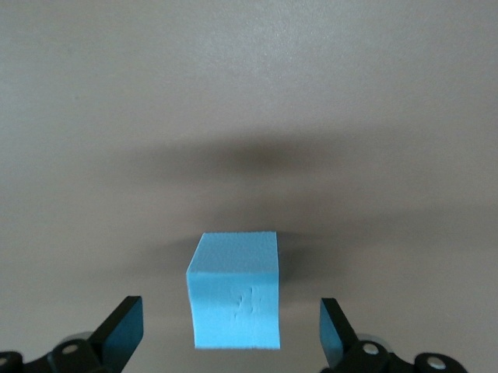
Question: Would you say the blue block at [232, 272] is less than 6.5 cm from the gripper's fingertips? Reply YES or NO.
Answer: YES

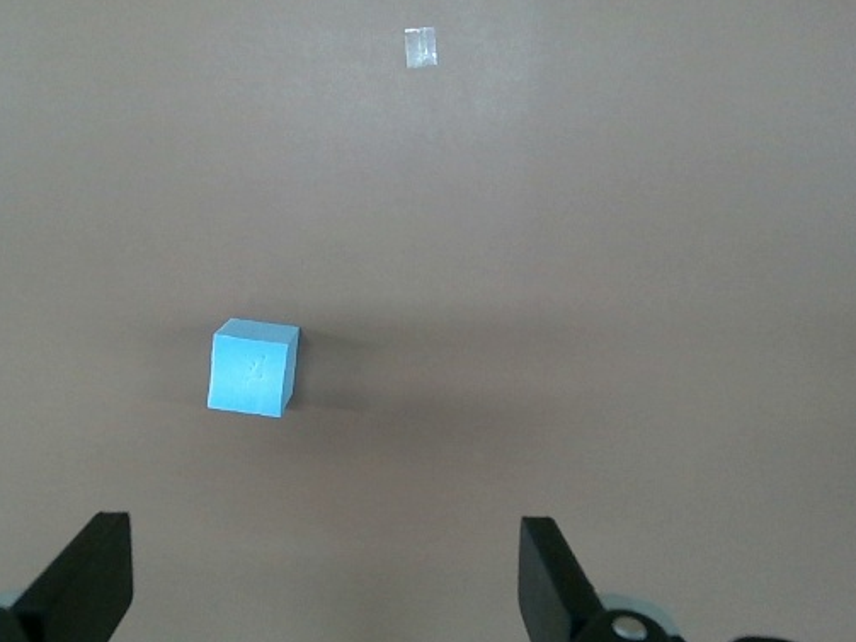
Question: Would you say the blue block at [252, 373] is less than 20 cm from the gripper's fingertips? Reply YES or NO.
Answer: NO

